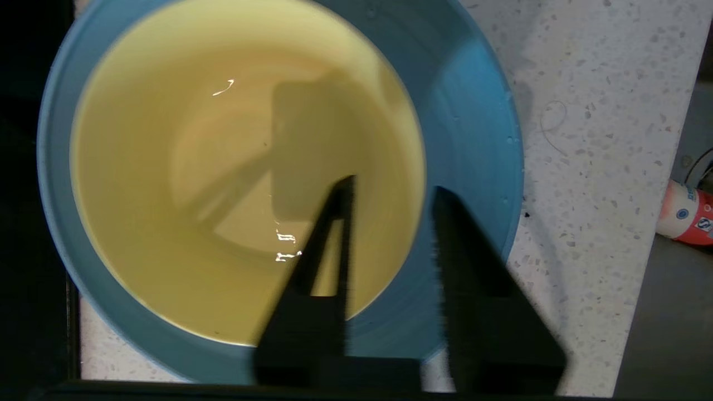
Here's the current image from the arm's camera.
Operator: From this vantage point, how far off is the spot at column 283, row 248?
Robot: The camera is 17.2 centimetres from the spot at column 283, row 248.
